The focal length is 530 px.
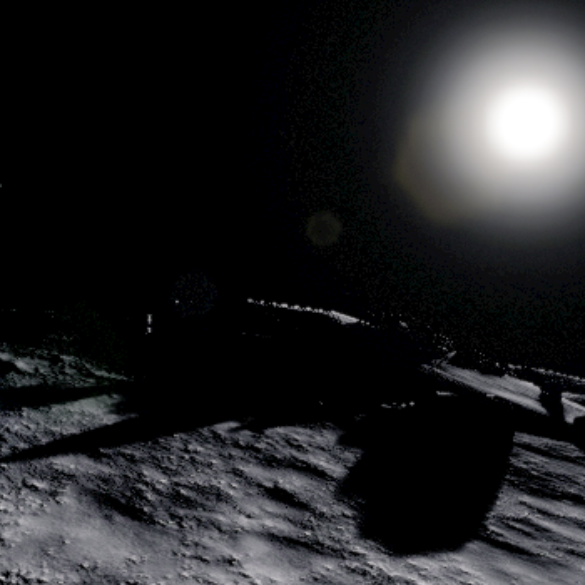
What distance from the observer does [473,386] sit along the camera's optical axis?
54.5 feet

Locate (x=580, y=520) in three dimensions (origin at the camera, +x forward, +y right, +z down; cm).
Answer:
(759, 383, 305)

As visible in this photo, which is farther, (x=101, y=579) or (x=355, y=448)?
(x=355, y=448)

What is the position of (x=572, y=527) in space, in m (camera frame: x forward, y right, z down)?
(7.29, 3.57, 3.01)

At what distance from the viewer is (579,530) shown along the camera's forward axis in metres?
7.21

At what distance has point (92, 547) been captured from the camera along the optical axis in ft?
14.4

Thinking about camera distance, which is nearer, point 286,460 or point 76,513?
point 76,513

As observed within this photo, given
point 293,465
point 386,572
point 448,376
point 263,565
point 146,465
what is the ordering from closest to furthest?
1. point 263,565
2. point 386,572
3. point 146,465
4. point 293,465
5. point 448,376

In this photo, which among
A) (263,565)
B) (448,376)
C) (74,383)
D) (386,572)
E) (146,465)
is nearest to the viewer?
(263,565)

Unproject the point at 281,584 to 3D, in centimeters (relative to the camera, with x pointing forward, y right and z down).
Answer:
(436, -10, 229)

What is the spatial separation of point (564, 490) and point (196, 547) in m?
6.55

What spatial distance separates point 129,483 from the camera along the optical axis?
19.4 ft

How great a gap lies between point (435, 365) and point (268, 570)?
1495cm

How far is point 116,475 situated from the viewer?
6031mm

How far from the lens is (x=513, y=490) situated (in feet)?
27.5

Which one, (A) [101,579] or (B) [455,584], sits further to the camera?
(B) [455,584]

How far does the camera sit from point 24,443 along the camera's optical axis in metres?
6.34

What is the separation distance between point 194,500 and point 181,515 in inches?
17.1

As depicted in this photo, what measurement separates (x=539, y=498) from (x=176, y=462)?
530 cm

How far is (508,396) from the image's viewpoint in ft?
55.5

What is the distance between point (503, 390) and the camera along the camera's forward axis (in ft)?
59.9

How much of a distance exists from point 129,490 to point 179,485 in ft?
1.95

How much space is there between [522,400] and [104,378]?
1294 cm
